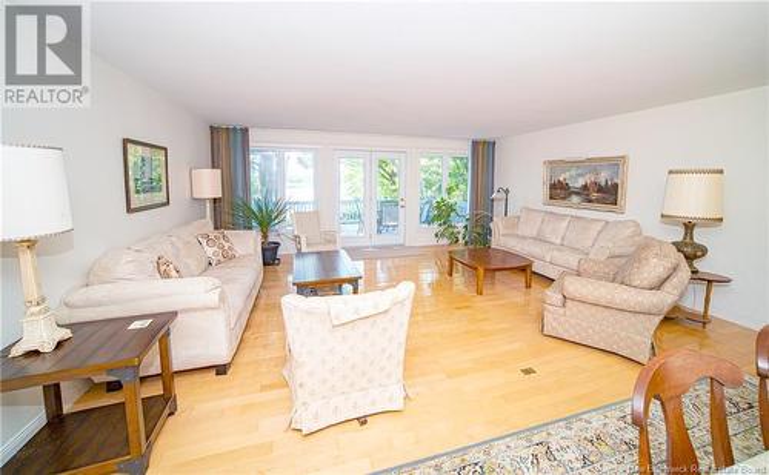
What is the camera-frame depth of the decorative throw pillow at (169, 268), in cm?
270.7
